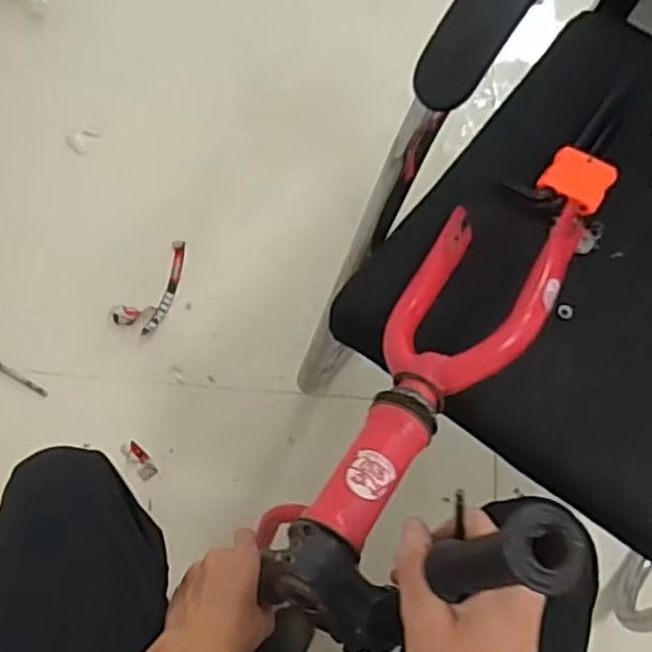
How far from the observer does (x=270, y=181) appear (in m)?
1.188

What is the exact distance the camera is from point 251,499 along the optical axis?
0.976 metres

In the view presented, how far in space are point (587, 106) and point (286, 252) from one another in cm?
53.6

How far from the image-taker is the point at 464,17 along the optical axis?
509mm

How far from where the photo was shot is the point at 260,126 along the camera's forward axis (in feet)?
3.995

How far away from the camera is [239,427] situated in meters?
1.021

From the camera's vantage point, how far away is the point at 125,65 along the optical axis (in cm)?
121.7

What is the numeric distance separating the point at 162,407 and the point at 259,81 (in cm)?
58.6

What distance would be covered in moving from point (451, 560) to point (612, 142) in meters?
0.485

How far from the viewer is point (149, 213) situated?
1131 mm

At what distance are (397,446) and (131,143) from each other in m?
0.865

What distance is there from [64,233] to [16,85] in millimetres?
291

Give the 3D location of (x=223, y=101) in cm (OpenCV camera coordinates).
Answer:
(-18.2, -36.3, 122.0)

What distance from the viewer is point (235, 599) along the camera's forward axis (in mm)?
512

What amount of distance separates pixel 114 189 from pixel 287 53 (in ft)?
1.262

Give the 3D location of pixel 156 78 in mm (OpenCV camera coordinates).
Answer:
(-292, -400, 1211)

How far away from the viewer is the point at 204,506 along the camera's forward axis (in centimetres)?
96.8

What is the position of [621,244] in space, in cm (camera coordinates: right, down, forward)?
(25.7, -6.4, 67.0)
